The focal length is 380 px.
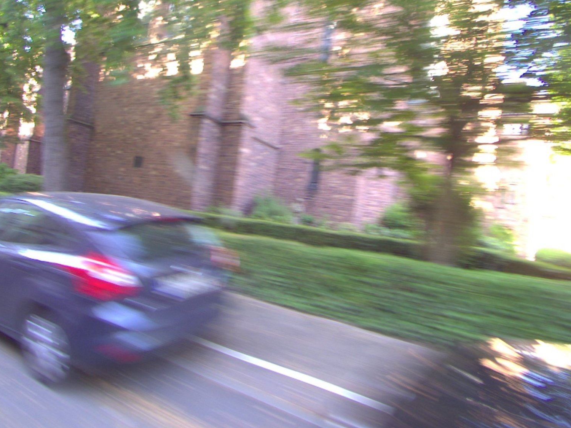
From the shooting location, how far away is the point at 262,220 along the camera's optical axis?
15.4m

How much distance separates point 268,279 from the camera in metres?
5.79

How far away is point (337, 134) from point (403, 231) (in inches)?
484

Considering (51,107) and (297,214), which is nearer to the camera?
(51,107)

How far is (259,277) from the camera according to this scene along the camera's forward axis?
5.88 metres

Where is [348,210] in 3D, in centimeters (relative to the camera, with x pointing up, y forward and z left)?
(14, 1850, -306)

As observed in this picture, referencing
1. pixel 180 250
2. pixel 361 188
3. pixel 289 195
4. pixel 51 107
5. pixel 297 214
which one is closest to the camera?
pixel 180 250

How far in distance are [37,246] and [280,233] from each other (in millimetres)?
9729

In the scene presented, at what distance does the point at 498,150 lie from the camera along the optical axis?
8464 millimetres

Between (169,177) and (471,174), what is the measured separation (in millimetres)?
13407

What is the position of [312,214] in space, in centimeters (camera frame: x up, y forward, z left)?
(0, 1939, -138)

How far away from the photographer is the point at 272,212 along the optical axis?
52.2 ft

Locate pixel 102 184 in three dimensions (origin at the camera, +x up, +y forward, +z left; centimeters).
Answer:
(157, 2041, 1007)

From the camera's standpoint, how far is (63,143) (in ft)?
33.6

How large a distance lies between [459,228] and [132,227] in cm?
967

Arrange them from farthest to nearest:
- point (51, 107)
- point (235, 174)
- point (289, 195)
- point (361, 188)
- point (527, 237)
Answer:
point (527, 237)
point (289, 195)
point (361, 188)
point (235, 174)
point (51, 107)

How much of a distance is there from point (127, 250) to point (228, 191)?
13343 millimetres

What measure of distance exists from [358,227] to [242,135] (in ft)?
24.2

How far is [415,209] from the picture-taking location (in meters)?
11.0

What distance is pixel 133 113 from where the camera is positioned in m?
19.5

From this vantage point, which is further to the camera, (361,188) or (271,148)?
(271,148)

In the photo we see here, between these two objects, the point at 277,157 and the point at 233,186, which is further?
the point at 277,157

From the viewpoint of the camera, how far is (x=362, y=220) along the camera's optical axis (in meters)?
19.4
